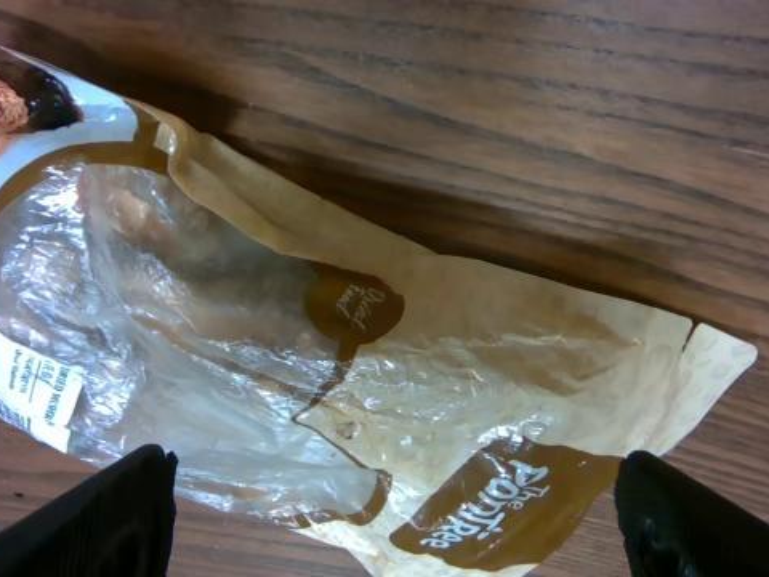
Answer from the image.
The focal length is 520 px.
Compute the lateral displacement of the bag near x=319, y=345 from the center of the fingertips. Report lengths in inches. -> About 0.8in left, I think.
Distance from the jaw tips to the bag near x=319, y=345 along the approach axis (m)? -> 0.029m along the approach axis.
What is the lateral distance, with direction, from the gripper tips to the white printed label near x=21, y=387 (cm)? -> I'd say 10.3cm left.
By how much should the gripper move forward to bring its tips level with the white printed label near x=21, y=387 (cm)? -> 4.0cm more.
